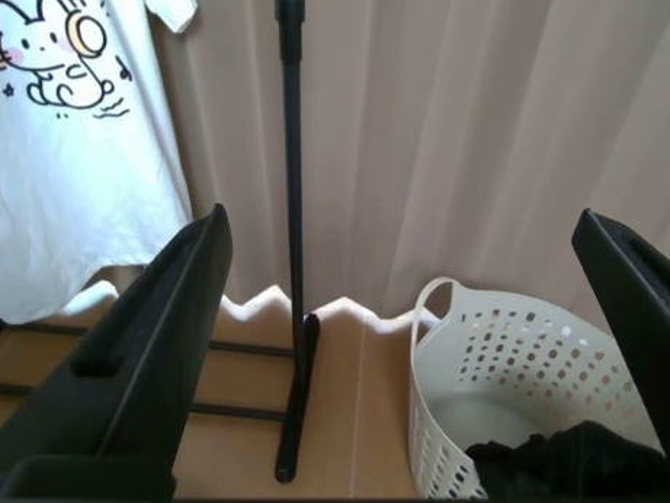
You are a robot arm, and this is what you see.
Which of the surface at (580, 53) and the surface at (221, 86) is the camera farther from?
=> the surface at (221, 86)
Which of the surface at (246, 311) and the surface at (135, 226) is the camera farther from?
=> the surface at (246, 311)
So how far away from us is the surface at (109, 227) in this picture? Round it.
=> ~86 cm
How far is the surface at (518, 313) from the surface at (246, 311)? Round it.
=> ~69 cm
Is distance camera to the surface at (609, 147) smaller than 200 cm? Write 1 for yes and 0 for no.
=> 1
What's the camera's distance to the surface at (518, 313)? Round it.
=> ~91 cm
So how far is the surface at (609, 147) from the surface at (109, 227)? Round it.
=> ~92 cm
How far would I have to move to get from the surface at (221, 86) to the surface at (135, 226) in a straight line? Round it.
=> ~29 cm
